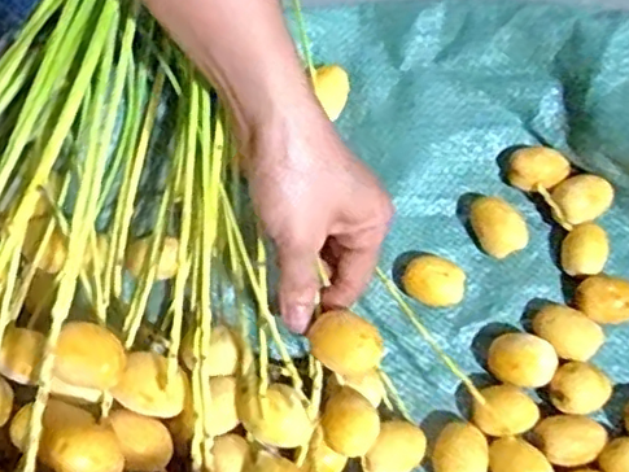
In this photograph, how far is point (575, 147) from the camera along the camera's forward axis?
19.97 inches

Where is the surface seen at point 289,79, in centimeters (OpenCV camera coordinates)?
(-1.2, -7.3, 35.6)

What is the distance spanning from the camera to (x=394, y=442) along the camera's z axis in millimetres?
433

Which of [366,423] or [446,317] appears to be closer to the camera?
[366,423]

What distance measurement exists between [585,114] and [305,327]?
0.237 metres

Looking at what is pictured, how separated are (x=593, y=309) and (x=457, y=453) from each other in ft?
0.402

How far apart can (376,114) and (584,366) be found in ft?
0.697

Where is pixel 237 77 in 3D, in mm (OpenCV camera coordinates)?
(-36, -74, 354)

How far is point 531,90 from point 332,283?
0.217 metres

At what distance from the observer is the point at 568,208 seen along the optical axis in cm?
49.5

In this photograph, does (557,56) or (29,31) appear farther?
(557,56)

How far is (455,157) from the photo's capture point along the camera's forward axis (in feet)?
1.716

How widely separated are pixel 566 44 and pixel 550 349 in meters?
0.202

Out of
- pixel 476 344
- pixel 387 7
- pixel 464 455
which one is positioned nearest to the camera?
pixel 464 455

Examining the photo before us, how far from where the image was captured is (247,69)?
1.151 feet

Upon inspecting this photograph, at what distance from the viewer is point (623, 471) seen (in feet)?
1.450

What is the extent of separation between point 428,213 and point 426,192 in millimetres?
14

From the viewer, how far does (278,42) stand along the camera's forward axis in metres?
0.351

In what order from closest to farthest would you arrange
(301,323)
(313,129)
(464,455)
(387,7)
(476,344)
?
(313,129), (301,323), (464,455), (476,344), (387,7)

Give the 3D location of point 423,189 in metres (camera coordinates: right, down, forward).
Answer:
(0.073, -0.031, 0.518)

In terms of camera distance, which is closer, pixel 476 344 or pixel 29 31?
pixel 29 31

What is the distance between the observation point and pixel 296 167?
14.30 inches

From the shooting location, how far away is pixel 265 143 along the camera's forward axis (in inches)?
14.22
